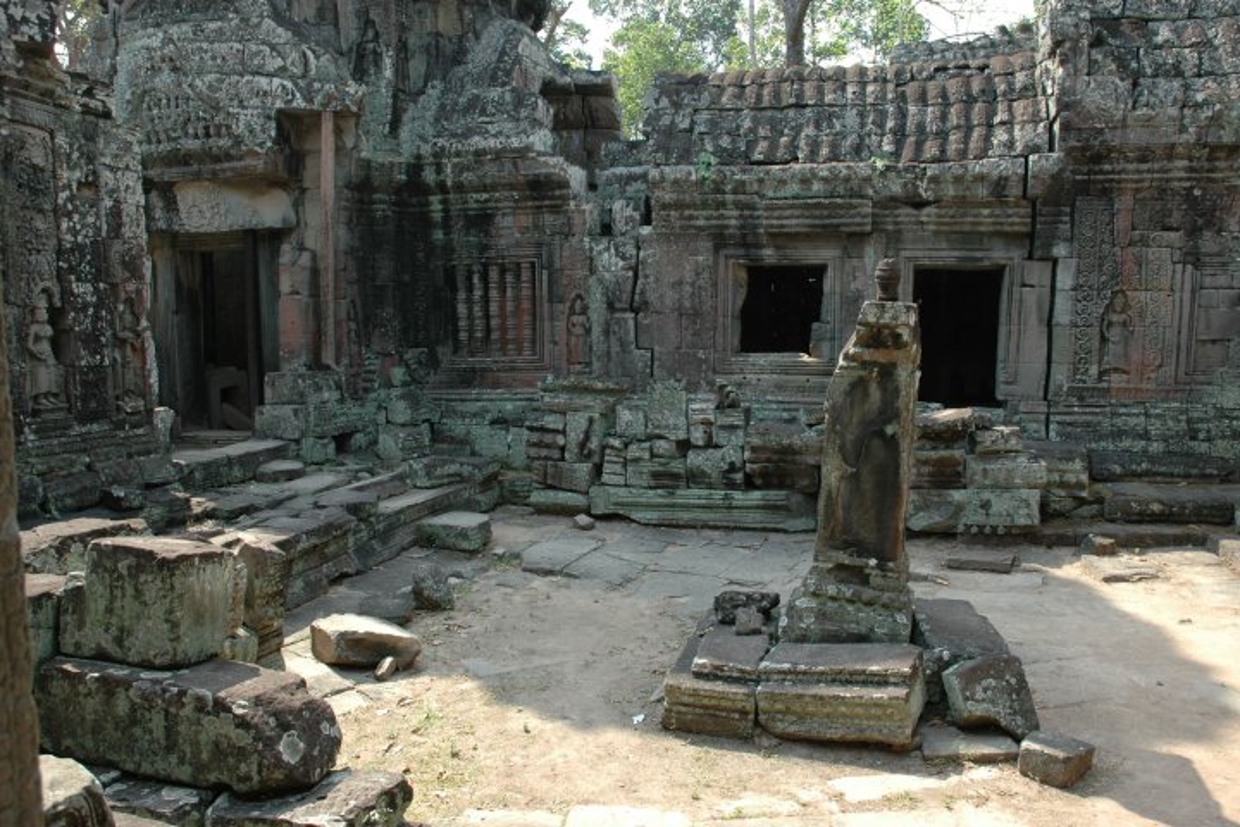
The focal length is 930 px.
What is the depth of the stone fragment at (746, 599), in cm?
486.1
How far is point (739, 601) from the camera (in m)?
4.793
